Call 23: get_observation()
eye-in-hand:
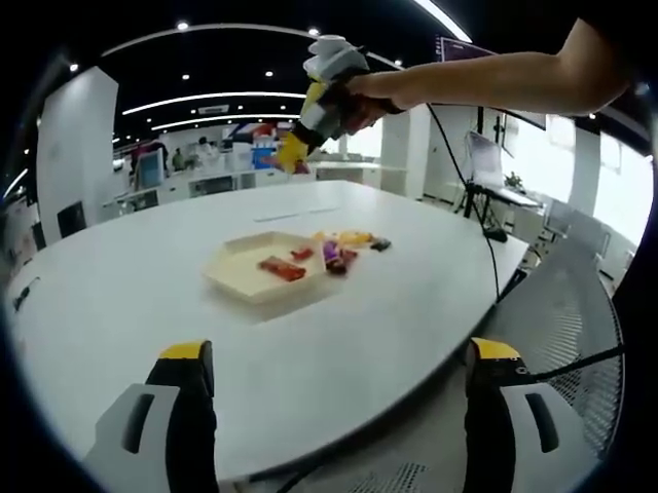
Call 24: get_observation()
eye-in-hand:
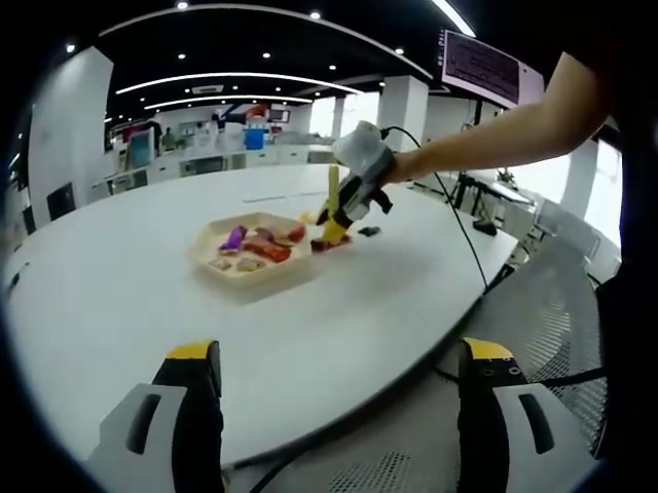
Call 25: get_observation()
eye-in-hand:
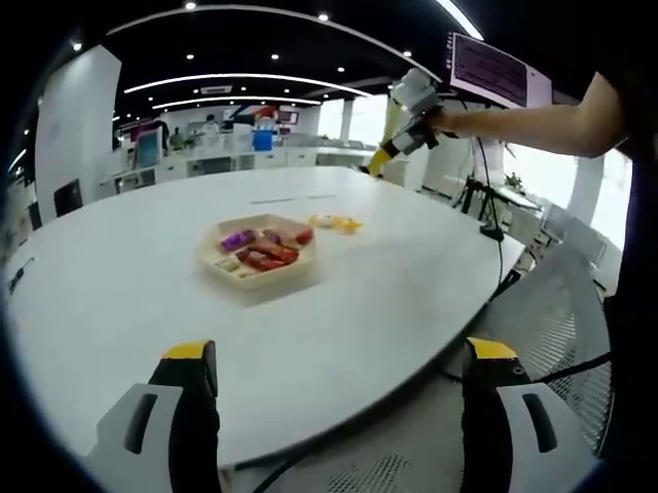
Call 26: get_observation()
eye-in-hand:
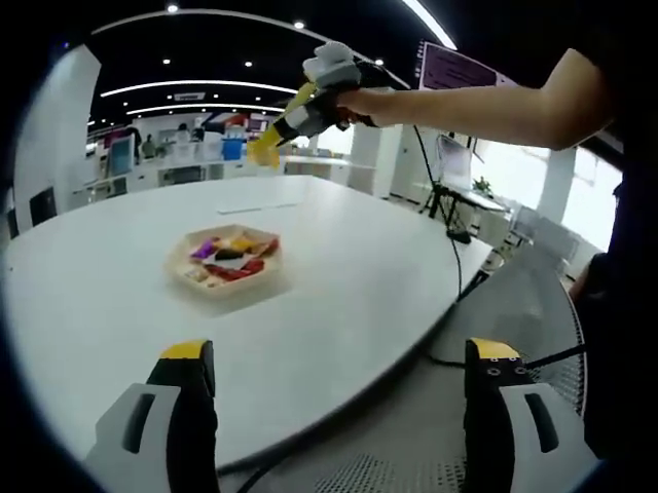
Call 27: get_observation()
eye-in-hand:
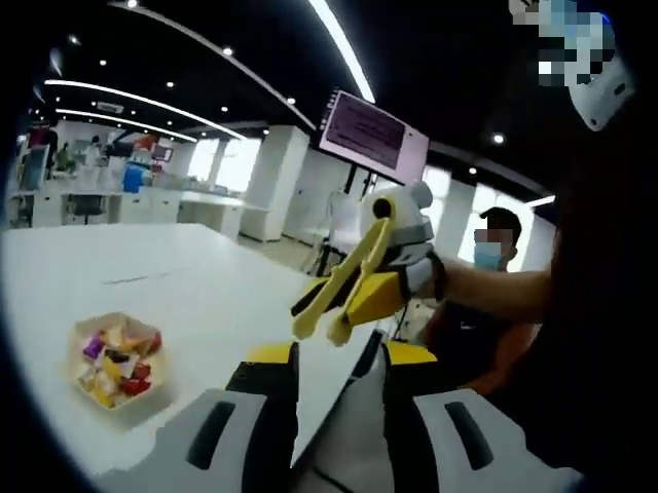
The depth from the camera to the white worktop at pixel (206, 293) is 50.1 centimetres.
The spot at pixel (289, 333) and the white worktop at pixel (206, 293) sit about 25.6 centimetres from each other.
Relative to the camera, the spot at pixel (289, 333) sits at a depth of 47.3 centimetres.
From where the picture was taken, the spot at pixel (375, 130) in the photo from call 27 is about 88.8 centimetres away.
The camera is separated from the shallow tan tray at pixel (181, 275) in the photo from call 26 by 25.6 centimetres.
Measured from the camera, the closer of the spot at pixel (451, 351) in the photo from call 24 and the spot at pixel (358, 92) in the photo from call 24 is the spot at pixel (451, 351) in the photo from call 24.
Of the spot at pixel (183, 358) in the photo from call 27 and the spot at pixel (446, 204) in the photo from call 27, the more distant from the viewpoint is the spot at pixel (446, 204) in the photo from call 27.
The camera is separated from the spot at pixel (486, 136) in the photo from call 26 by 21.2 centimetres.
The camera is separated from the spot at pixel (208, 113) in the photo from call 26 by 434.6 centimetres.
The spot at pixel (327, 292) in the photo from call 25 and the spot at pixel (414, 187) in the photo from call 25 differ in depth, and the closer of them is the spot at pixel (327, 292) in the photo from call 25.
